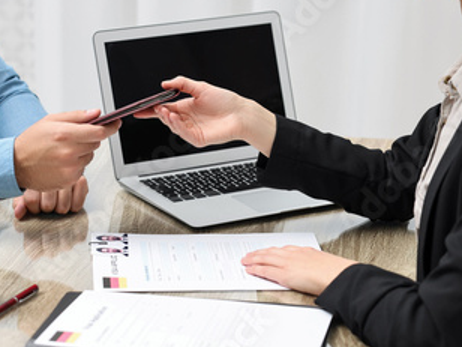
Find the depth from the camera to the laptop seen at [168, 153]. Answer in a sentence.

The estimated depth of the laptop seen at [168, 153] from the camera is 194cm.

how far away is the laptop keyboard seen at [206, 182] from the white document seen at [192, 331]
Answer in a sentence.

Between the white document seen at [192, 331] and the laptop keyboard seen at [206, 182], the distance is 48cm.

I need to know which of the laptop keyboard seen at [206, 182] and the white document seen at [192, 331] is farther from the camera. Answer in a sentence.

Between the laptop keyboard seen at [206, 182] and the white document seen at [192, 331], the more distant from the lens is the laptop keyboard.

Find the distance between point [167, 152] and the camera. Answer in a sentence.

The range from the camera to point [167, 152] is 194cm.

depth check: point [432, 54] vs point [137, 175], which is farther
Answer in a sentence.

Measured from the camera, the farther of point [432, 54] and point [137, 175] is point [432, 54].

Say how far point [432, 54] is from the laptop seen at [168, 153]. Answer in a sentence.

distance from point [432, 54] to the laptop seen at [168, 153] is roughly 92cm

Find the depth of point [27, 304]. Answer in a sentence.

The distance from the camera to point [27, 304] is 153cm.

